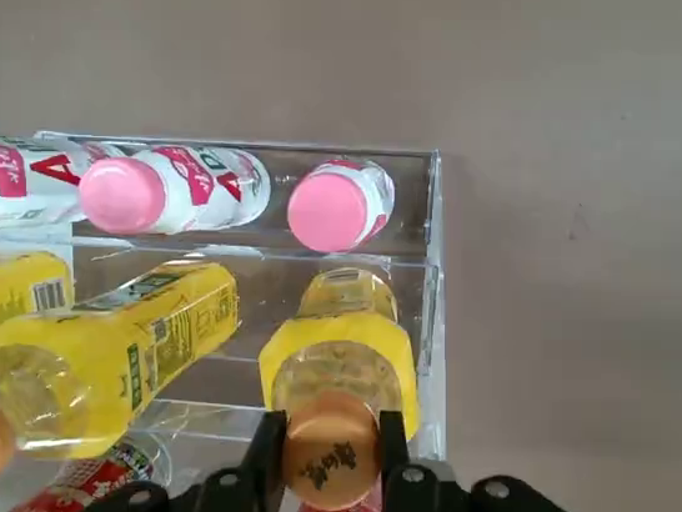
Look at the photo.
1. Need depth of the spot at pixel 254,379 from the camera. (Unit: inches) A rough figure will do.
Approximately 19 inches
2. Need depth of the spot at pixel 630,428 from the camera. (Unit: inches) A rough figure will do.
Approximately 17 inches
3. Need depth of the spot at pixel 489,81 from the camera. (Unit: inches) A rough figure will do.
Approximately 16 inches
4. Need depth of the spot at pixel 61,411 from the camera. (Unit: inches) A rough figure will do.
Approximately 8 inches
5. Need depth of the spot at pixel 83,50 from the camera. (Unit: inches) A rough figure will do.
Approximately 18 inches
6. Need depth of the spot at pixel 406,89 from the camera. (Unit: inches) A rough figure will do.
Approximately 16 inches
